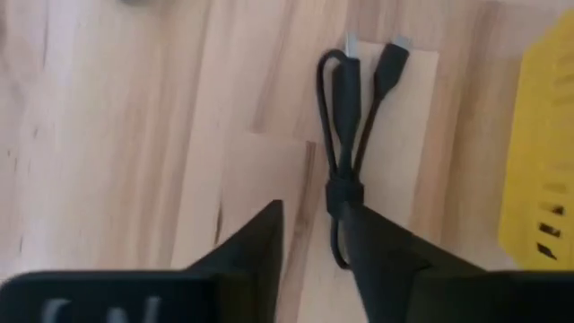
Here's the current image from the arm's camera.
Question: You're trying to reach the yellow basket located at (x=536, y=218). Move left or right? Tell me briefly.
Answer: From what I can see, right.

